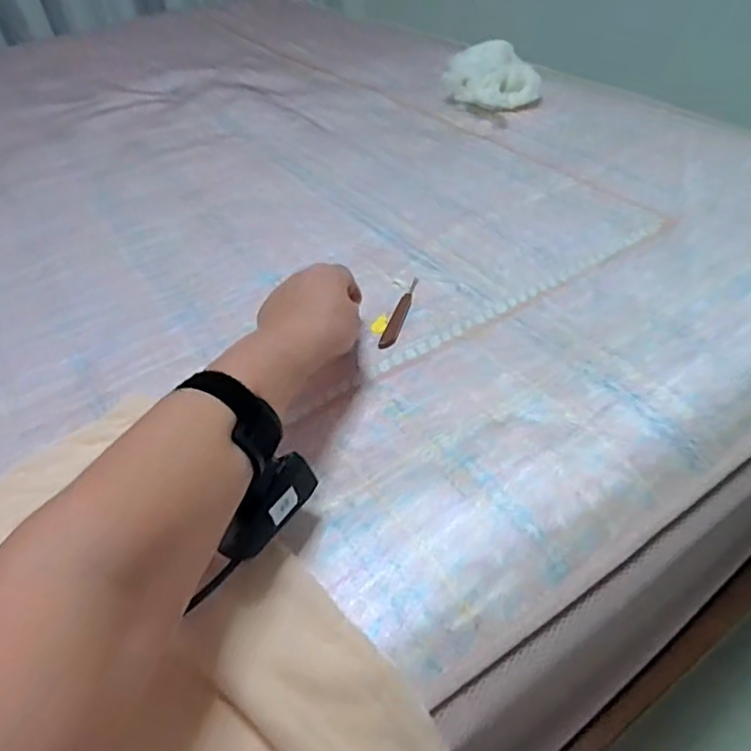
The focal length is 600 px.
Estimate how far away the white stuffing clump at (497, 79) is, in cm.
92.6
